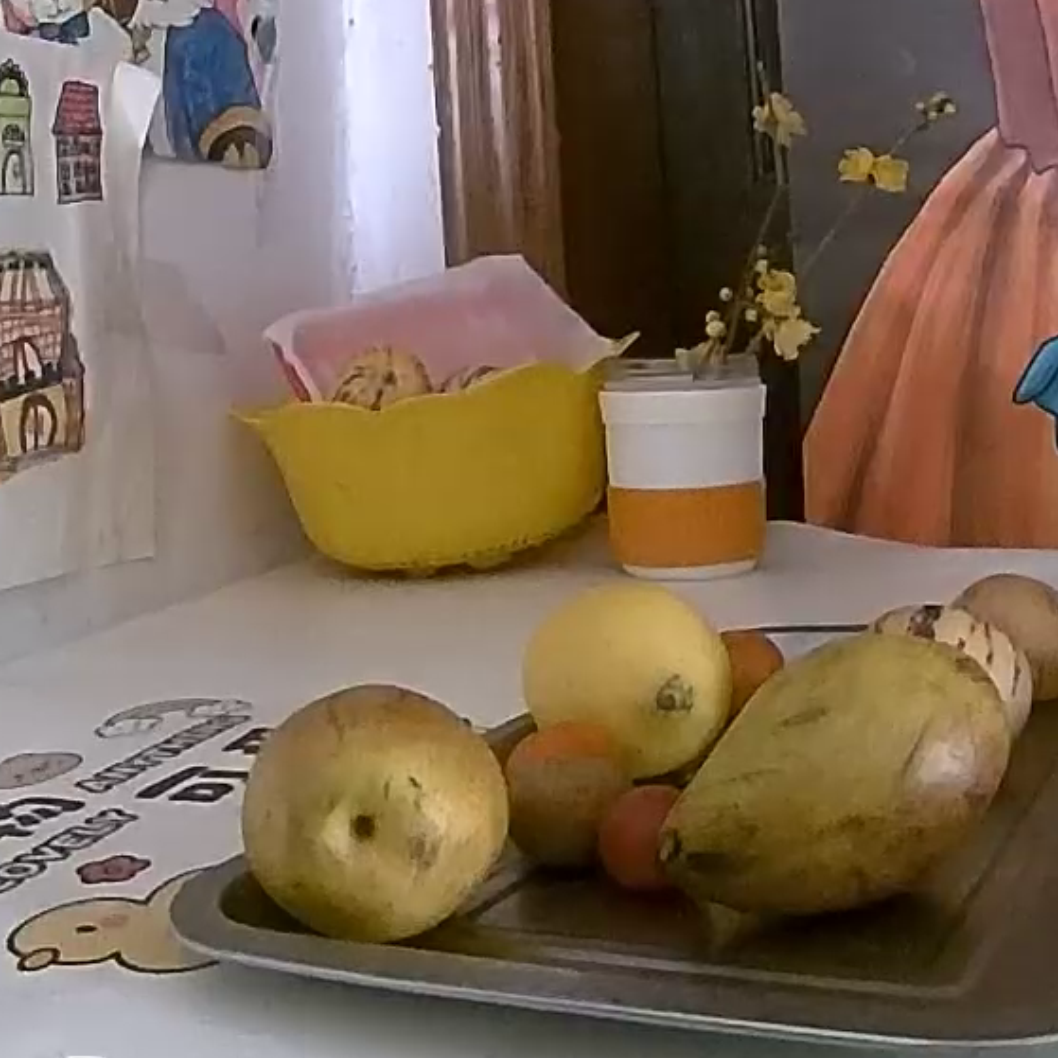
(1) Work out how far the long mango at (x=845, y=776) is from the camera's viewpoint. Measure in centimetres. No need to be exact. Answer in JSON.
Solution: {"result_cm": 26}
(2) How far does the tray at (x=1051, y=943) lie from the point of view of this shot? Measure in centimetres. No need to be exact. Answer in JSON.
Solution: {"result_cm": 26}
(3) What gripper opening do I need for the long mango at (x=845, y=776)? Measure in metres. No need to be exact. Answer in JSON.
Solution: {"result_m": 0.05}
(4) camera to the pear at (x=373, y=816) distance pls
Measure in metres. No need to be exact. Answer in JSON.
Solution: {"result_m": 0.26}
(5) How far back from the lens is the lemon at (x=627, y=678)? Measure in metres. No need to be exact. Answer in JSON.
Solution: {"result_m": 0.36}
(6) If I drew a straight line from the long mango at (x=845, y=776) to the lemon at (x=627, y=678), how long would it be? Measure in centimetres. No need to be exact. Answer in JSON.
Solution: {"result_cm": 11}
